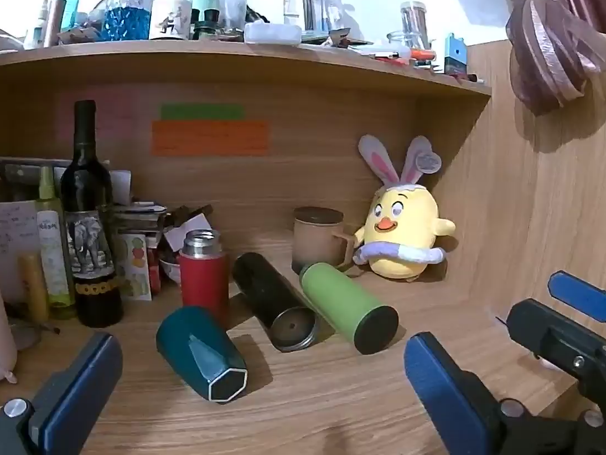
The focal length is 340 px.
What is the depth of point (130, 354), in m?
0.368
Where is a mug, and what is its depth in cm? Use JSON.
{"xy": [317, 239], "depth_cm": 57.3}
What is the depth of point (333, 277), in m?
0.463
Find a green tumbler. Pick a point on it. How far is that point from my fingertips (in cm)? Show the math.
Where the fingertips would meet: at (262, 327), depth ~ 13.1 cm
Green tumbler: at (369, 324), depth ~ 37.1 cm
Ahead = object depth - fingertip depth = 37.1 - 13.1 = 24.0 cm
Right of the fingertips ~ 12.4 cm
Down from the fingertips ~ 6.4 cm
Distance = sqrt(ahead**2 + right**2 + down**2) = sqrt(24.0**2 + 12.4**2 + 6.4**2) = 27.8 cm
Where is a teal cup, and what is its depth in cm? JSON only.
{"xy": [197, 349], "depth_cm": 30.1}
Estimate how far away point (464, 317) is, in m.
0.462
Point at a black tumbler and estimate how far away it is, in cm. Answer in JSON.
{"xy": [290, 324], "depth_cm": 39.3}
